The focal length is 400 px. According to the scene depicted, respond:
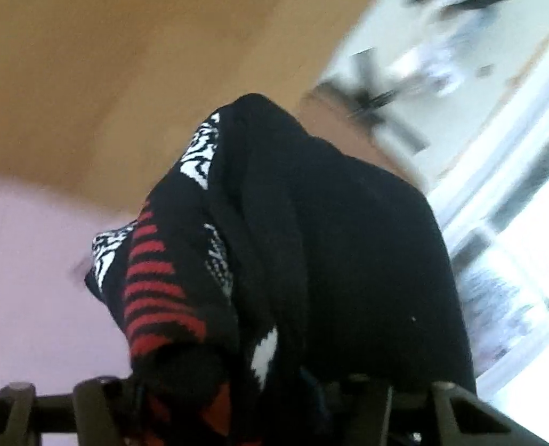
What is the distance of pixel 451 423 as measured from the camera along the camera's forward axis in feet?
0.236

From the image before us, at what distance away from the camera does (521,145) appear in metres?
0.595

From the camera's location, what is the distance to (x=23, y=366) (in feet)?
0.643

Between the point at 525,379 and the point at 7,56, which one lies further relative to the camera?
the point at 525,379

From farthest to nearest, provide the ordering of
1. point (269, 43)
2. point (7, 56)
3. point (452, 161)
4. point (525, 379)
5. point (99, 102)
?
point (452, 161), point (525, 379), point (269, 43), point (99, 102), point (7, 56)

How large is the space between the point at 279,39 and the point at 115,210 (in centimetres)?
24.3

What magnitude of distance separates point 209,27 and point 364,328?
31.5cm

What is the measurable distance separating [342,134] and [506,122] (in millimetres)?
348

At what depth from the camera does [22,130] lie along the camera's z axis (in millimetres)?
305

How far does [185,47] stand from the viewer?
13.21 inches

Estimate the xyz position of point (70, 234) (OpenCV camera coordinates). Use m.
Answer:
(-0.183, 0.007, 0.327)

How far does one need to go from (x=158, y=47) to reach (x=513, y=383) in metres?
0.649

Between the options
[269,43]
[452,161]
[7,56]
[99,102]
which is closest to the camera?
[7,56]

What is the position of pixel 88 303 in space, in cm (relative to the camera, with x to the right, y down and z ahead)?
(-14.1, 6.0, 27.5)

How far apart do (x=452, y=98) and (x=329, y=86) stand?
237 millimetres

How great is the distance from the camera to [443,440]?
0.065 meters

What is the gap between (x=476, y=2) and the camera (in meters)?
0.395

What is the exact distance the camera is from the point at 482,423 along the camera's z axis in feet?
0.251

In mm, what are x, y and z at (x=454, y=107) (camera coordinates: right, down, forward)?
(281, -182, 560)

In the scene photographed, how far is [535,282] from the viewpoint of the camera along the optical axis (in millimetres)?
548

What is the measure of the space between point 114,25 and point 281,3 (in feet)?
0.515

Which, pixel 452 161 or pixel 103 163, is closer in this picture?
pixel 103 163

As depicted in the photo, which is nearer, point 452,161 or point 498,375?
point 498,375
